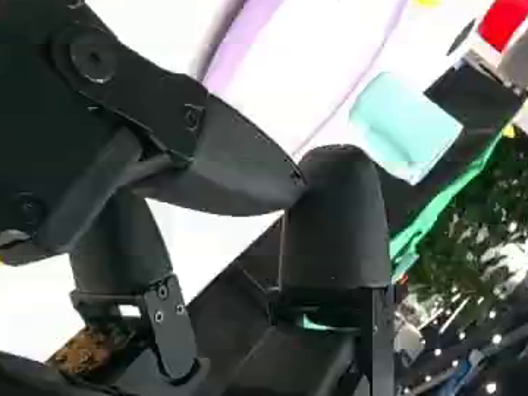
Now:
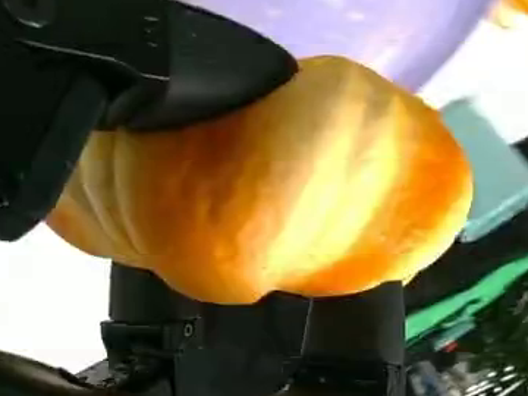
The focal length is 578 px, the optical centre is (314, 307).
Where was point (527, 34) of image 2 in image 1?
[426, 8]
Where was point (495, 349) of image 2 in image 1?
[438, 274]
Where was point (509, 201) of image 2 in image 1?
[443, 145]
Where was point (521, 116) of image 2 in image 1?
[429, 67]
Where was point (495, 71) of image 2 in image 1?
[406, 41]
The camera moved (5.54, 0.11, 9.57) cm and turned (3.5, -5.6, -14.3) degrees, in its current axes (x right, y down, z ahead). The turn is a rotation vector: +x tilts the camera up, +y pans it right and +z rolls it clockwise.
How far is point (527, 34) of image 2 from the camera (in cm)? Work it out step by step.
Same point in image 1: (426, 8)
Lens distortion: small
Corrected for the turn = (426, 8) rotated by (-3.5, 5.6, 14.3) degrees = (548, 87)
Shift in y = 87 − 34 = 53 px
Pixels from centre = 87 − 307 = -220 px
Depth = (focal length × move down − pixels from centre × move ahead) ÷ shift = (578 × 0.11 − (-220) × 9.57) ÷ 53 = (63.58 − (-2105.4)) ÷ 53 = 2168.98 ÷ 53 = 40.9 cm
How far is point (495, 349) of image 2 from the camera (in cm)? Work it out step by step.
Same point in image 1: (438, 274)
Lens distortion: small
Corrected for the turn = (438, 274) rotated by (-3.5, 5.6, 14.3) degrees = (498, 348)
Shift in x = 498 − 495 = 3 px, too small to triangulate
Depth by eye ≈ 420.3 cm
